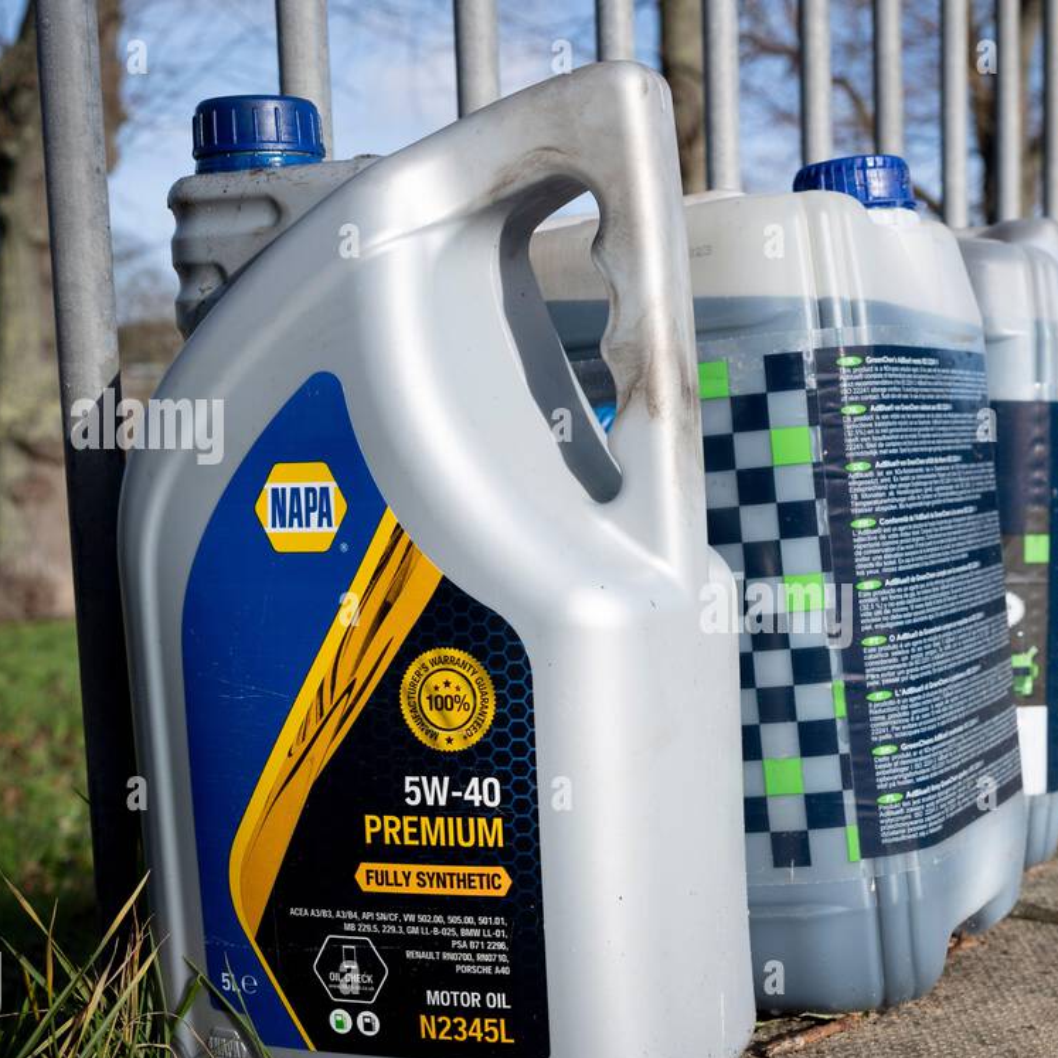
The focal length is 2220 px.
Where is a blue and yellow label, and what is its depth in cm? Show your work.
Position in the image: (359, 766)
Opposite edges: (286, 402), (419, 1054)
Size in the image = √((419 - 286)² + (1054 - 402)²) = 665 px
True size ≈ 20.7 cm
Distance from the camera = focal length × true size / size in the image = 2220 × 20.7 / 665 = 69.1 cm
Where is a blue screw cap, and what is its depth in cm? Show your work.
Position in the image: (255, 131)
Opposite edges: (194, 136), (320, 128)
Size in the image = √((320 - 194)² + (136 - 128)²) = 126 px
True size ≈ 4.0 cm
Distance from the camera = focal length × true size / size in the image = 2220 × 4.0 / 126 = 70.5 cm
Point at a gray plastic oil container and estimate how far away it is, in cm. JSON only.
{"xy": [451, 653], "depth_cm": 67.4}
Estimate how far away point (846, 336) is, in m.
0.753
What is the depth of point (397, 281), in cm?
67.0
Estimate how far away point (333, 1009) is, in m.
0.705
